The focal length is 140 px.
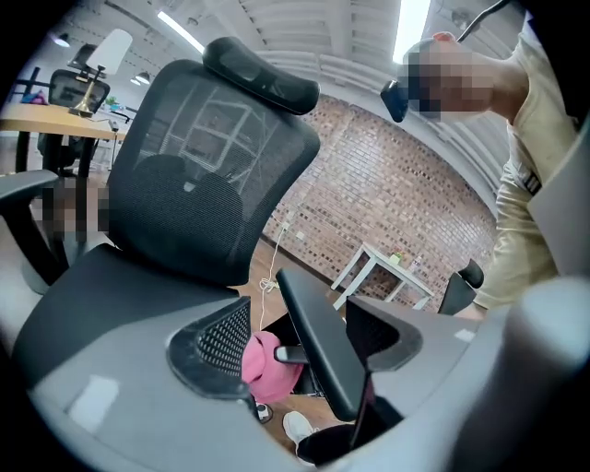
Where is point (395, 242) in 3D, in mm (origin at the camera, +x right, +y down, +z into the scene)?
(1258, 159, 1553)

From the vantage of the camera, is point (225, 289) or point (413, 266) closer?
point (225, 289)

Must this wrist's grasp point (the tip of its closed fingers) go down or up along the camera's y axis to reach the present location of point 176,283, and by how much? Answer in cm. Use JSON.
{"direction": "down", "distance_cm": 9.5}

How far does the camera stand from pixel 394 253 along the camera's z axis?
61.79 inches

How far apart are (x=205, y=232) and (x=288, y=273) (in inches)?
9.01

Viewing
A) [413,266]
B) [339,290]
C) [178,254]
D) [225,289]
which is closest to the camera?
[178,254]

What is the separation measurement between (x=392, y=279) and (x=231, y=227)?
6.628ft

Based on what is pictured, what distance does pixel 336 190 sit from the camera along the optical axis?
1.681 meters

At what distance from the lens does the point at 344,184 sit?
1.651m

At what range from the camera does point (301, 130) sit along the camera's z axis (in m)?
0.363

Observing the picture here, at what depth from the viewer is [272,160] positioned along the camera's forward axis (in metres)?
0.350

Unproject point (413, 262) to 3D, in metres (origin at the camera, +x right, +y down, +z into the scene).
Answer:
(1.275, 0.350, 1.246)

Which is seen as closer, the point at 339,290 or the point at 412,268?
the point at 412,268

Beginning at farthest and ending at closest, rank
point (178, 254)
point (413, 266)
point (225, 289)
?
1. point (413, 266)
2. point (225, 289)
3. point (178, 254)

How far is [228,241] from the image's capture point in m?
0.340

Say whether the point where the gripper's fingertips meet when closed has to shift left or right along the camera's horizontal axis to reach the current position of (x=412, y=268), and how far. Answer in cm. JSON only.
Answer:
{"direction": "right", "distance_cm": 126.1}

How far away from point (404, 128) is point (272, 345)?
2440 mm

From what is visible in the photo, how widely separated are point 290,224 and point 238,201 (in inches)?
60.66

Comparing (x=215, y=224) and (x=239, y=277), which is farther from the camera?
(x=239, y=277)

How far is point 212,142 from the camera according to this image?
26.4 cm

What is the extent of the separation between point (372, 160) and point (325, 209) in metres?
0.878

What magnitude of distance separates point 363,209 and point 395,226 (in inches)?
18.55

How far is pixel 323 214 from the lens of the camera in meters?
1.755

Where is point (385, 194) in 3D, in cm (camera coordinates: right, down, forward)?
(110.2, -45.3, 153.2)

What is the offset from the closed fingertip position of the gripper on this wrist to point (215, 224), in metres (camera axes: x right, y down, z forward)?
(-0.209, -0.068, 0.204)

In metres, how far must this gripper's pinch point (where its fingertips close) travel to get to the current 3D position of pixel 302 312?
0.101

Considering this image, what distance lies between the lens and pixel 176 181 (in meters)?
0.248
